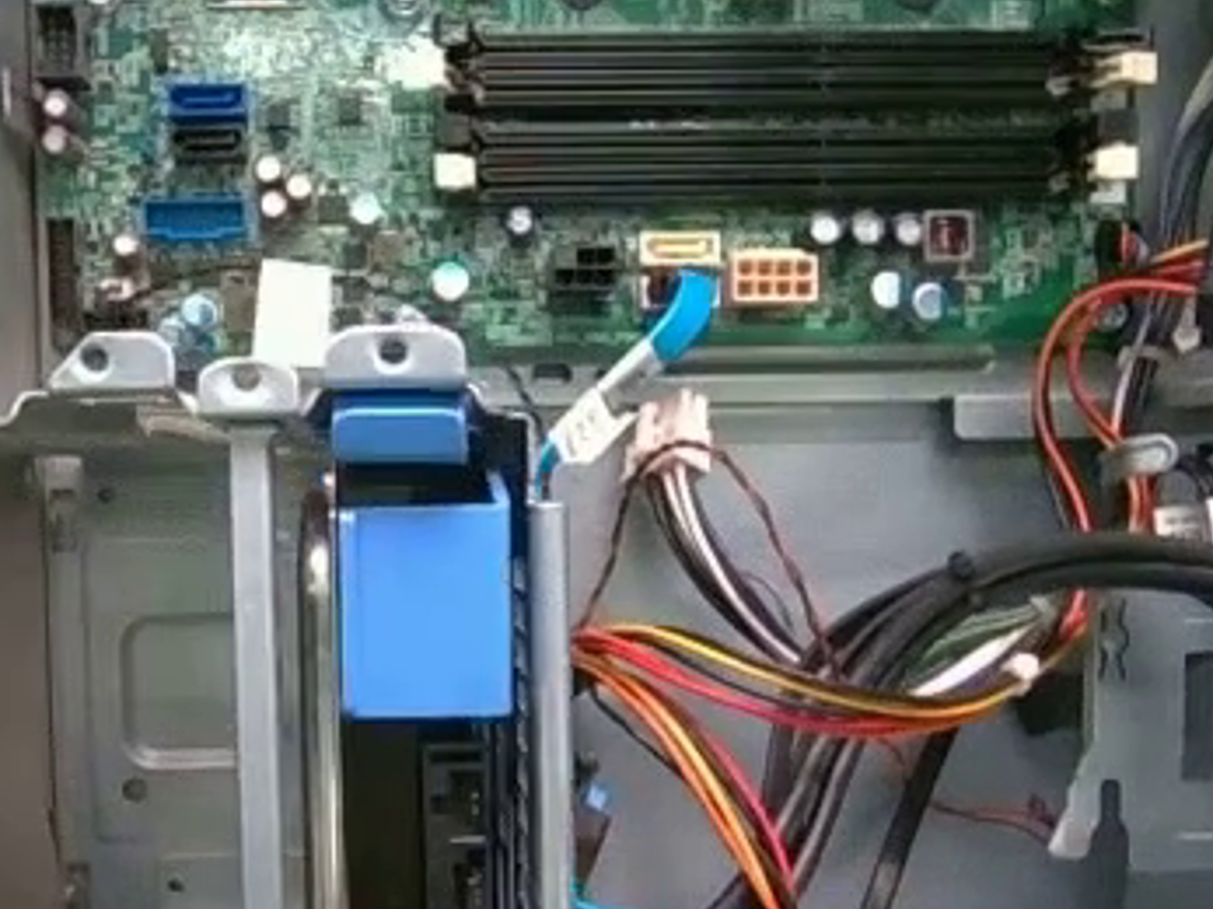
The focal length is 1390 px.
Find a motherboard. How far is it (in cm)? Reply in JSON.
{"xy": [466, 22], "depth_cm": 28.9}
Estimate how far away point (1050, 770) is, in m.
0.335
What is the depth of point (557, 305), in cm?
30.9
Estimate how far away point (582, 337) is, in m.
0.311
